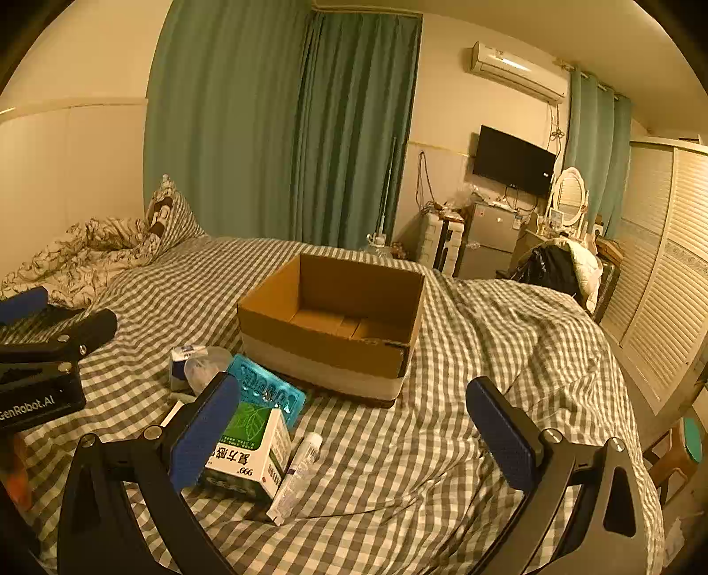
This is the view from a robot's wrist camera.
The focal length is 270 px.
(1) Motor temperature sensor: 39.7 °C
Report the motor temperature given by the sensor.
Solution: 39.7 °C
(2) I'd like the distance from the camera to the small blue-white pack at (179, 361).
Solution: About 281 millimetres.
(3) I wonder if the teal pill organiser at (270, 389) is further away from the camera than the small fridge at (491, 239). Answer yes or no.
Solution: No.
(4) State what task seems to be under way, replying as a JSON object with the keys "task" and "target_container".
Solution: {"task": "probably packing small medicine-type items from the bed", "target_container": "open cardboard box"}
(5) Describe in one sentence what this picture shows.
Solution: A two-jawed gripper is held over a bed with a checked cover, where an open cardboard box sits beside a few packages and a white tube, with green curtains, a wall-mounted screen and an air conditioner behind.
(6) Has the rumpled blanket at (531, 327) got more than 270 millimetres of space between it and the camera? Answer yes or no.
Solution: Yes.
